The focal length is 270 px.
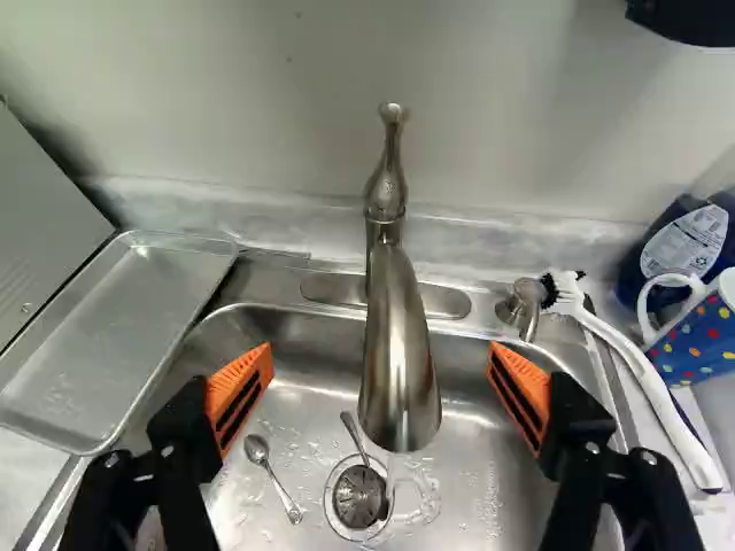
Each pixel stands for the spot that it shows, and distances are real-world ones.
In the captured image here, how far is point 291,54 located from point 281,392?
1.696 ft

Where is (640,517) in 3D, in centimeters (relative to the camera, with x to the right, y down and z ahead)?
(9.2, 8.0, 9.1)

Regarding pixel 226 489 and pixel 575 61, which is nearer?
pixel 575 61

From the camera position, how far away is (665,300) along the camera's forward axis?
322 millimetres

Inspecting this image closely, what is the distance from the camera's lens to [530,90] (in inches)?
10.98

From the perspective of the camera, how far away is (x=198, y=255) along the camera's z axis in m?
0.474

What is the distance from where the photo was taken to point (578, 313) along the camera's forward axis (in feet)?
1.192

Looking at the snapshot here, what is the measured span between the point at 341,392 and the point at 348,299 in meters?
0.216

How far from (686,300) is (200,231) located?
0.711 meters

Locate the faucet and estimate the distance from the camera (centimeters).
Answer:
(396, 334), 16.1 centimeters

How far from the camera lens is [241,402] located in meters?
0.144

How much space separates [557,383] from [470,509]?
1.417 feet

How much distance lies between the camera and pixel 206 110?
350 mm

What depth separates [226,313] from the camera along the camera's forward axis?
416mm

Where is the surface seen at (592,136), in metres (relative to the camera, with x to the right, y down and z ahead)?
(0.242, -0.171, 0.301)

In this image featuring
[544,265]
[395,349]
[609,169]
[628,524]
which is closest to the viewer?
[628,524]

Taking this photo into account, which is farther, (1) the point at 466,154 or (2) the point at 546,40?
(1) the point at 466,154

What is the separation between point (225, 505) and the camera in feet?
1.408

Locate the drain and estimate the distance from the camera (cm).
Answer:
(360, 497), 44.5 cm
